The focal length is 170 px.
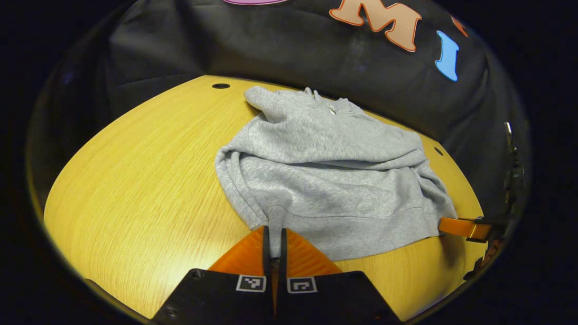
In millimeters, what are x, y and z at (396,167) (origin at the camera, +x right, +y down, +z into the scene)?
(185, 9, 249)

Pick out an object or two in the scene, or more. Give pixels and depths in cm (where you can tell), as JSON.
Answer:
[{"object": "table", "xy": [141, 191], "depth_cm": 13.7}, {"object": "grey sweatshirt", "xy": [331, 180]}]

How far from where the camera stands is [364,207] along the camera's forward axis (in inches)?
6.76

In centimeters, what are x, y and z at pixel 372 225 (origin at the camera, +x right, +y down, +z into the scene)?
(9.4, 7.8, 15.9)

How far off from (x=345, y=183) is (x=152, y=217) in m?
0.228

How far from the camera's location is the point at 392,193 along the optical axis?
0.198m

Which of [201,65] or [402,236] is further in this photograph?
[201,65]

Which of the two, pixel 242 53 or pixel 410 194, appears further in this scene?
pixel 242 53

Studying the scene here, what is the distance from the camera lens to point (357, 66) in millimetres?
418

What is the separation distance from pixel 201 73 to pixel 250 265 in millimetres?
662

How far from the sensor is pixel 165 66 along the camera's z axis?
38.4 centimetres

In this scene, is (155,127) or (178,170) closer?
(178,170)

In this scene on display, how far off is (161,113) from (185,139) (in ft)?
0.458

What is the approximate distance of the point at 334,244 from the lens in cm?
14.2

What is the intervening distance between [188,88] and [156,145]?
0.294 metres

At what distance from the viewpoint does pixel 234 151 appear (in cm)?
20.3

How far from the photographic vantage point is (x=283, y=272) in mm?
77

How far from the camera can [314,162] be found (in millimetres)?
225
